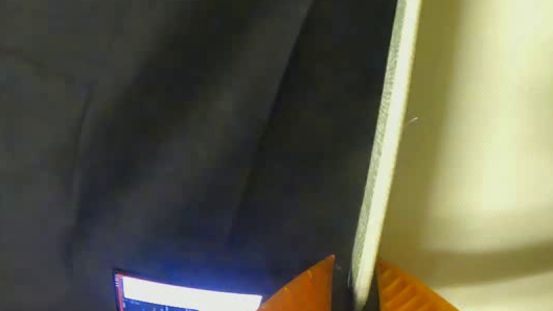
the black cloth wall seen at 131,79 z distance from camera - 663 millimetres
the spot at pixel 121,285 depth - 645 millimetres
